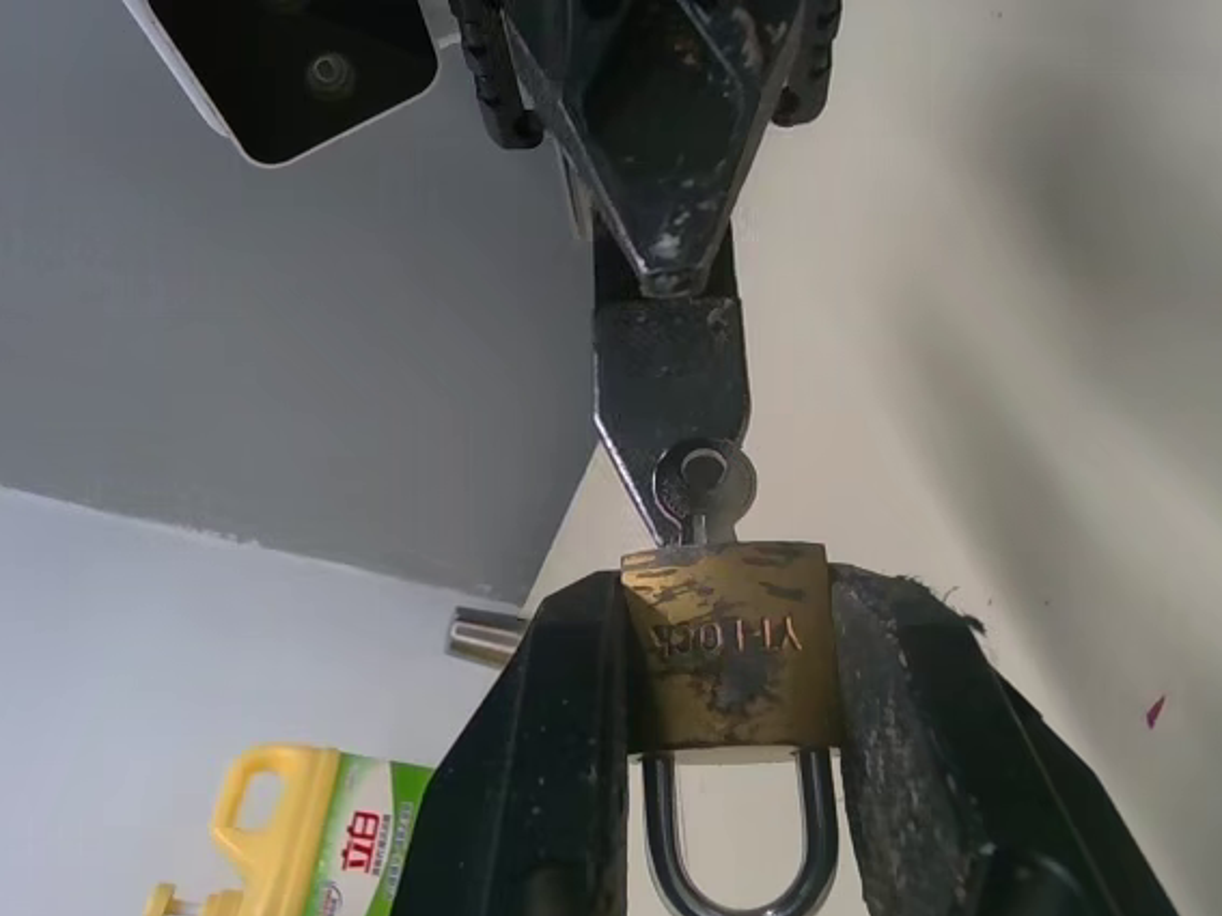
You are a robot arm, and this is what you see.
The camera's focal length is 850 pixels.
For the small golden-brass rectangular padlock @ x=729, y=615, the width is 20 millimeters.
